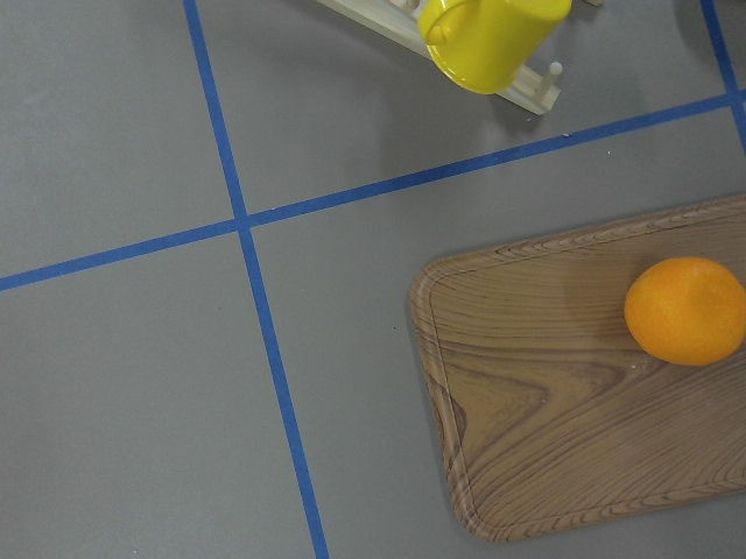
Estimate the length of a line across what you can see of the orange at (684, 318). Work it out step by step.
Actual size ≈ 7.2 cm
Opposite edges: (684, 257), (684, 365)
Apparent size = 365 − 257 = 108 px
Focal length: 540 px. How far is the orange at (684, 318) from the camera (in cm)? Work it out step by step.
Depth = focal length × actual size ÷ apparent size = 540 × 7.2 ÷ 108 = 36.0 cm
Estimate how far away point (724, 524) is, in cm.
40.8
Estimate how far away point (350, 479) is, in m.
0.420
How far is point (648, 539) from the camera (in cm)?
40.9
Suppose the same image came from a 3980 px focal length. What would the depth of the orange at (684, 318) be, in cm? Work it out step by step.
Depth = focal length × actual size ÷ apparent size = 3980 × 7.2 ÷ 108 = 265.3 cm
